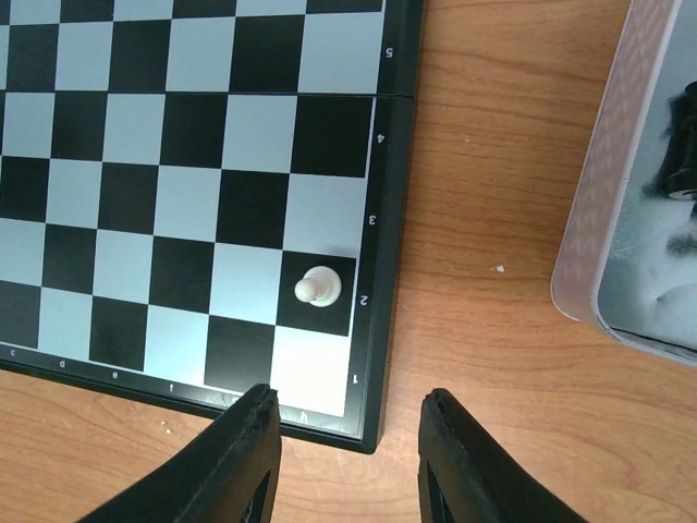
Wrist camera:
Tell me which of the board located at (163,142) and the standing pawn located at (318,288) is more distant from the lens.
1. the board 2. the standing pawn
1
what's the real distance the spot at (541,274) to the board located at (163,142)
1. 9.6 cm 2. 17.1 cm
2
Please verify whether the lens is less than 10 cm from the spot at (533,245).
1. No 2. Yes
1
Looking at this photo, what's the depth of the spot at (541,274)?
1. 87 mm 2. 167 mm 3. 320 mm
2
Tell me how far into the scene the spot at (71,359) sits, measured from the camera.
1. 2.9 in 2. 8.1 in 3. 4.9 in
2
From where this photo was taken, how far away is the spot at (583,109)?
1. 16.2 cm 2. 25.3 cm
1
